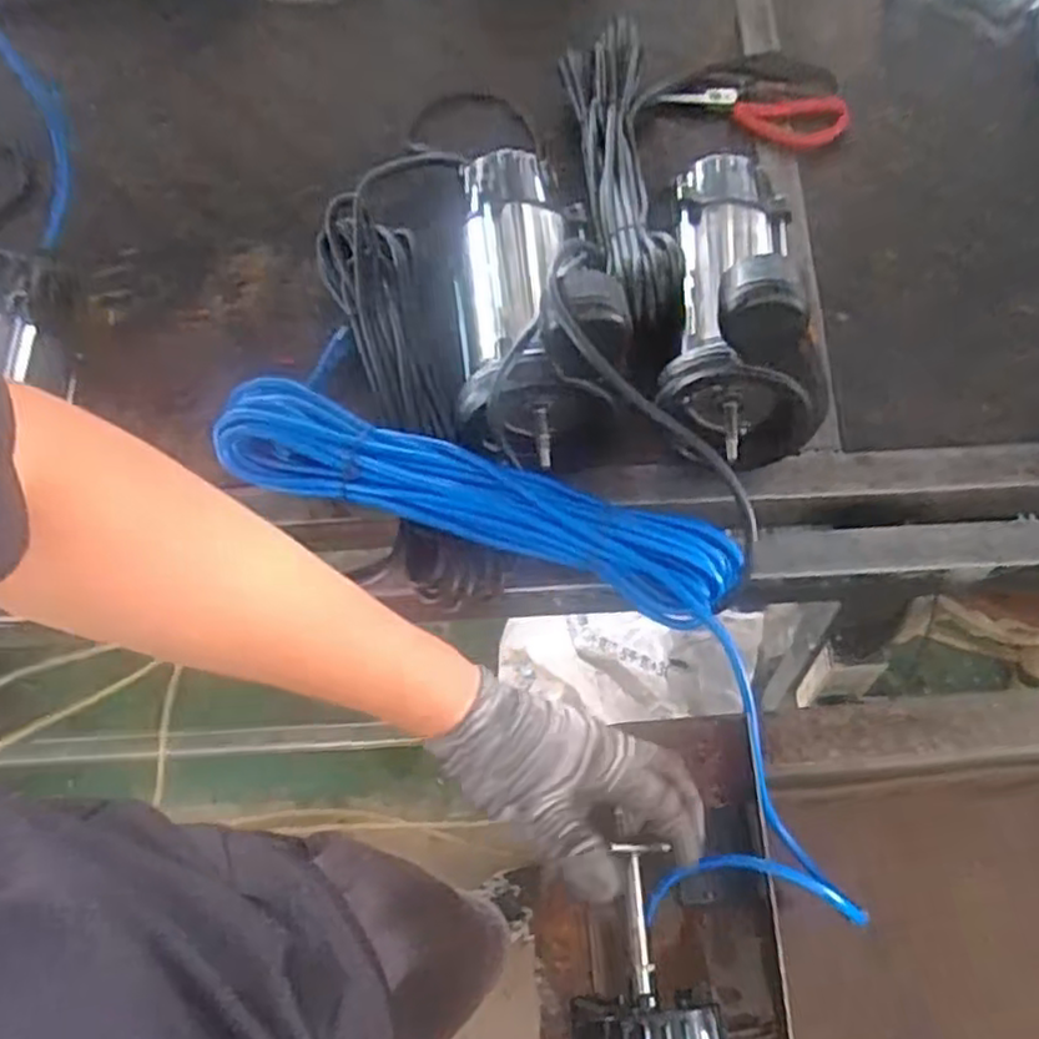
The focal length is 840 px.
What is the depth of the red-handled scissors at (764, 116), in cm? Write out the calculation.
Edge pixels: (654, 106), (850, 118)
True span parallel to the image plane ~ 17.8 cm
Span in pixels = sqrt((850 - 654)**2 + (118 - 106)**2) = 196 px
Distance = focal length * true span / span in pixels = 840 * 17.8 / 196 = 76.3 cm
